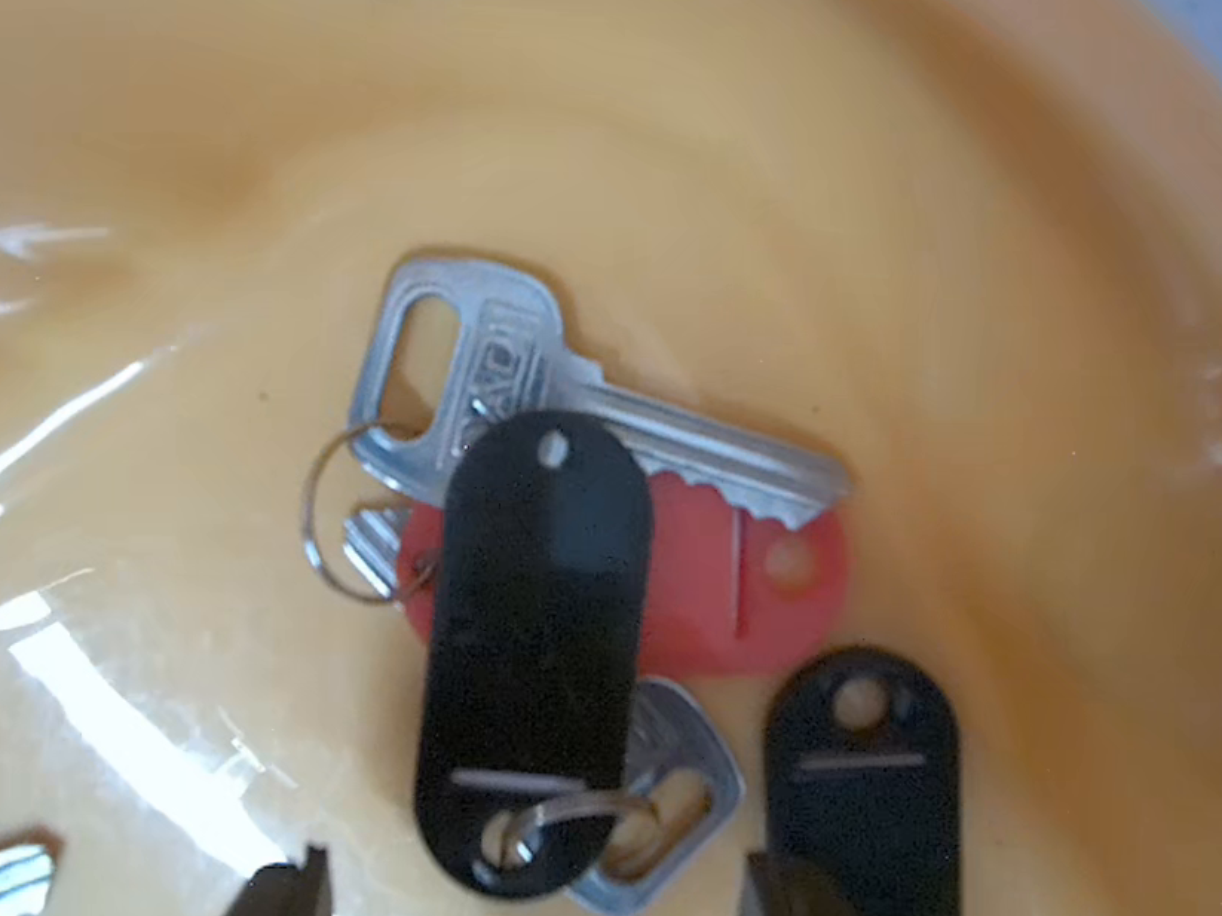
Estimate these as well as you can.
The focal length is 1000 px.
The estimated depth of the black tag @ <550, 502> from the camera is 0.104m.
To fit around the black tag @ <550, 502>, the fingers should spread 0.021m.
